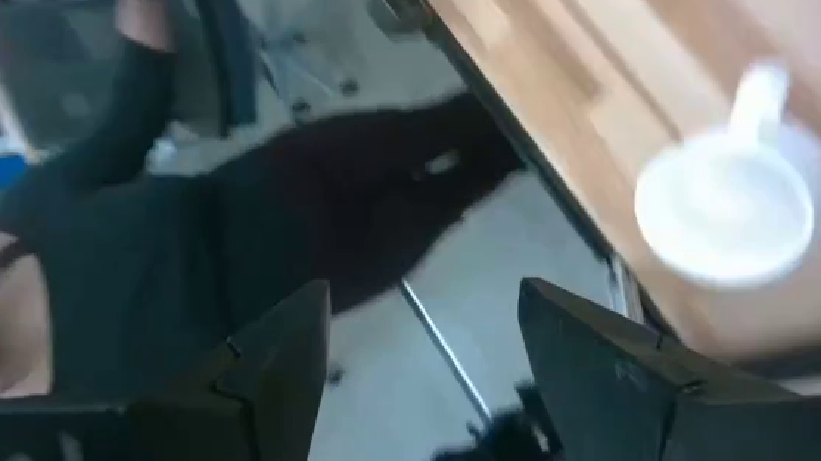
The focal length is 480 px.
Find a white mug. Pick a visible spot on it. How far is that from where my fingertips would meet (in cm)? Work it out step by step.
Where the fingertips would meet: at (425, 293), depth ~ 10.9 cm
White mug: at (724, 202), depth ~ 32.8 cm
Ahead = object depth - fingertip depth = 32.8 - 10.9 = 21.9 cm
Right of the fingertips ~ 22.9 cm
Down from the fingertips ~ -2.5 cm
Distance = sqrt(ahead**2 + right**2 + down**2) = sqrt(21.9**2 + 22.9**2 + (-2.5)**2) = 31.8 cm
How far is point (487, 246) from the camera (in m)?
1.617
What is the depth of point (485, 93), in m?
0.467
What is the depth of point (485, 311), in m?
1.743
